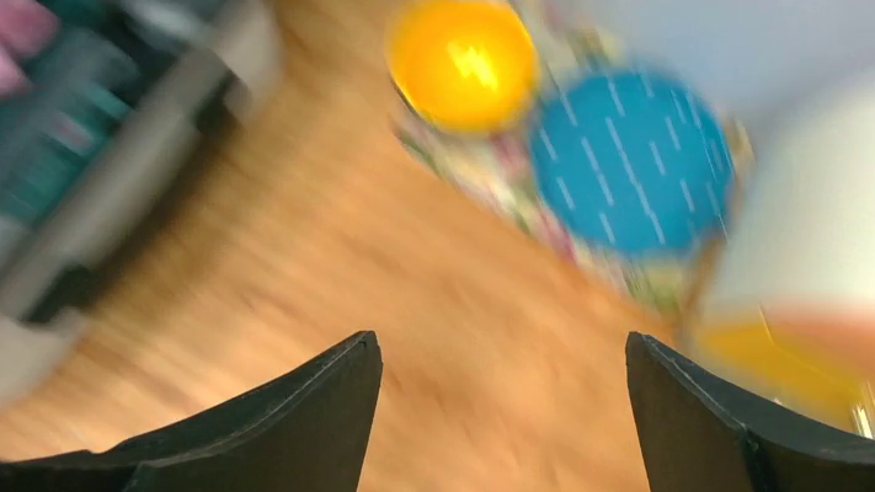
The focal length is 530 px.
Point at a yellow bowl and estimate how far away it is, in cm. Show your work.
Pixel: (463, 54)
Edge pixels: (389, 63), (537, 63)
Size in the image = 537 − 389 = 148 px
Real size ≈ 11.7 cm
Distance = focal length × real size ÷ size in the image = 530 × 11.7 ÷ 148 = 41.9 cm
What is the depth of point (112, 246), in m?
0.35
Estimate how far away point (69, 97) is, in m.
0.35
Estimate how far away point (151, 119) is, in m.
0.34
